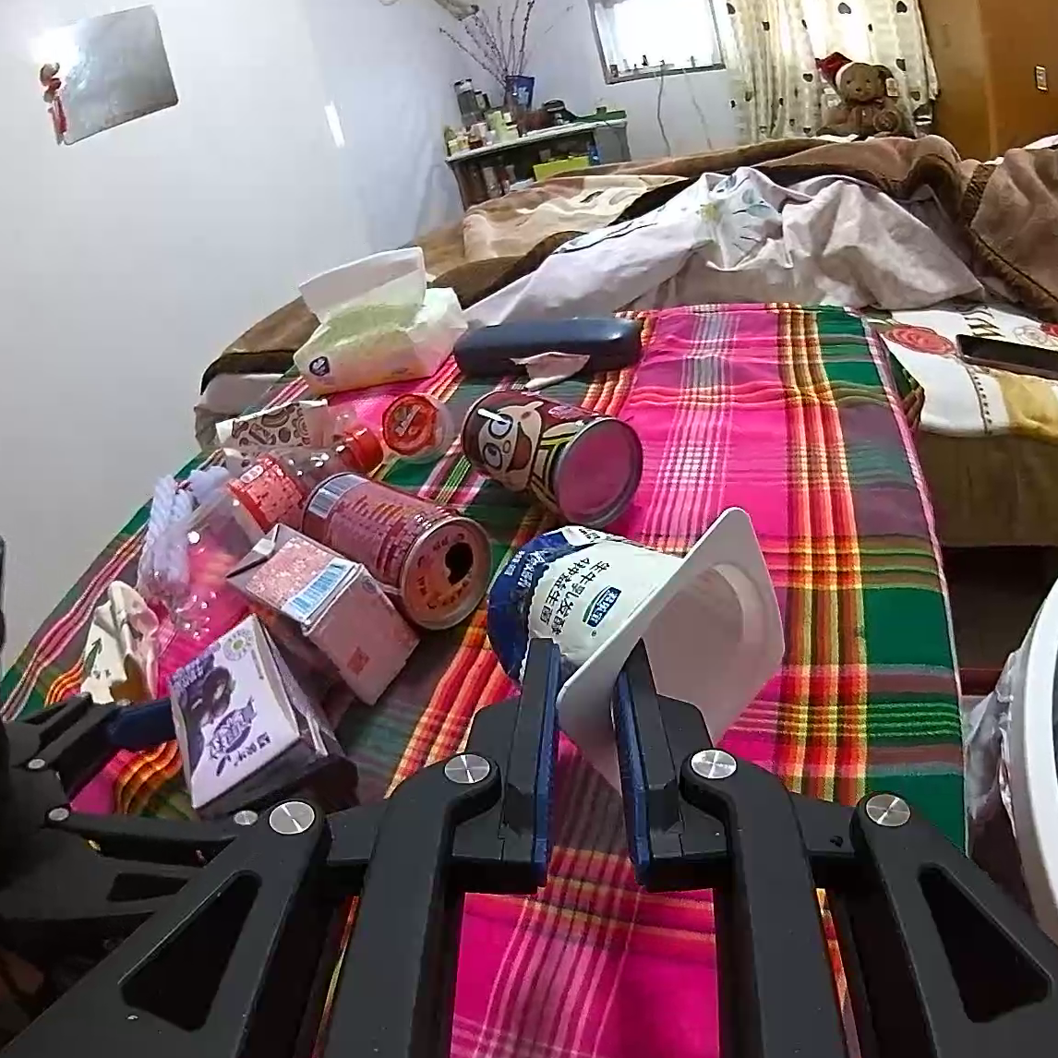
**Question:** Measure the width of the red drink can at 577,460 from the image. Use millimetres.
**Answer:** about 42mm

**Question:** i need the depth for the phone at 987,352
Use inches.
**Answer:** about 20.4in

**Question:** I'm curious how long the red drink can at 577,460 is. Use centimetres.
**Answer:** about 9.1cm

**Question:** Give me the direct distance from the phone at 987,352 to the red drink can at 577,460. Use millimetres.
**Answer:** about 583mm

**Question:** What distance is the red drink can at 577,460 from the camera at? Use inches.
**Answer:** about 9.2in

